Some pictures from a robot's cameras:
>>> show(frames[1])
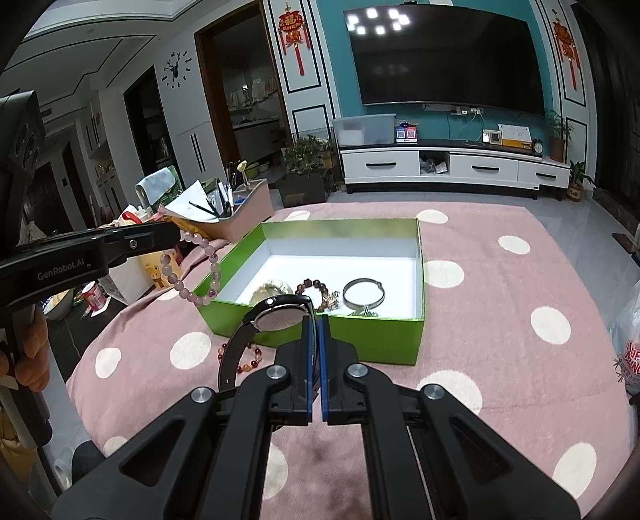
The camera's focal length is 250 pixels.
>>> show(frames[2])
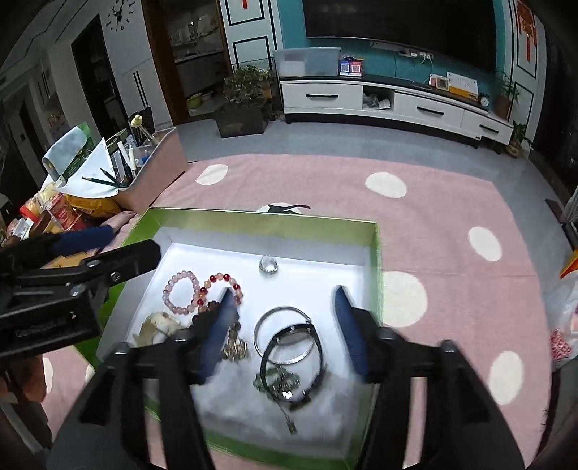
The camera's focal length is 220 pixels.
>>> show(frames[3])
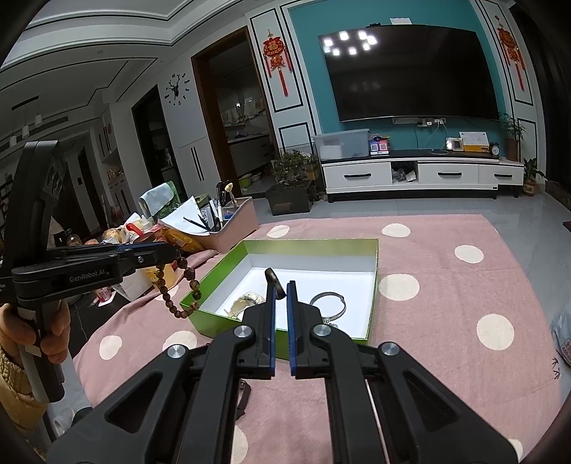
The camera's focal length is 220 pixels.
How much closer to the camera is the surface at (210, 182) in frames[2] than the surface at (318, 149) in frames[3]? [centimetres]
138.1
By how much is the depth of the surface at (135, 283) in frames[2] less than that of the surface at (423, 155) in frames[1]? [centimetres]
143.5
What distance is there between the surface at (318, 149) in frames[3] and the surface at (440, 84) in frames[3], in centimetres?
135.4
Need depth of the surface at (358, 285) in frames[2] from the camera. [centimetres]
22.8
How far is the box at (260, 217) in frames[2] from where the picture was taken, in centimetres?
21.8
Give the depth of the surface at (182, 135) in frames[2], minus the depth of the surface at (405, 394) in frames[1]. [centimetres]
180.7
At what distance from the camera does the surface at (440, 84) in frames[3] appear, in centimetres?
122.1
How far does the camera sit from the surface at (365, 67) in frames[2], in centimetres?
134.8
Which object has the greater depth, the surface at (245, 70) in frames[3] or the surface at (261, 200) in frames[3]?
surface at (245, 70) in frames[3]
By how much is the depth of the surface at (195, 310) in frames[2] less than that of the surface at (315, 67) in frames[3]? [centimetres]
142.7
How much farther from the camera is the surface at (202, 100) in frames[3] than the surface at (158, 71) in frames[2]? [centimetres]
65.3
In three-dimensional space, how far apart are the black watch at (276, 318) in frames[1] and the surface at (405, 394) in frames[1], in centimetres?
7.7
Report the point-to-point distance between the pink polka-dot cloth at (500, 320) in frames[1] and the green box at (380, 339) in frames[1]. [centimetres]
17.5
